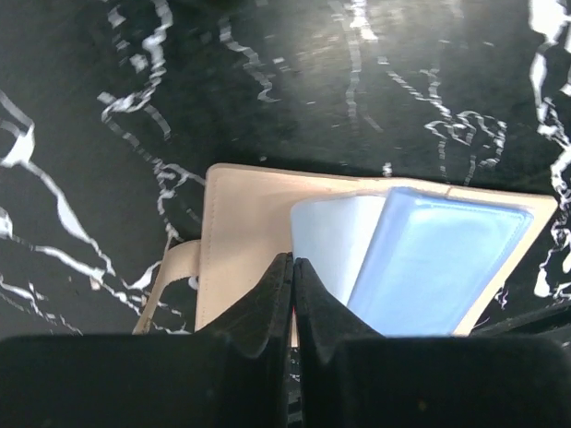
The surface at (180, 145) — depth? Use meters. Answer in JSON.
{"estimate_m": 0.150}

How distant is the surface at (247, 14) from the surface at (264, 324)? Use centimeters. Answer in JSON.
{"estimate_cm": 9.7}

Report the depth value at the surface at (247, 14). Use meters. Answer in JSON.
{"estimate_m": 0.126}

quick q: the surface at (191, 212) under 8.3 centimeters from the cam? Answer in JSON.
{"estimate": false}

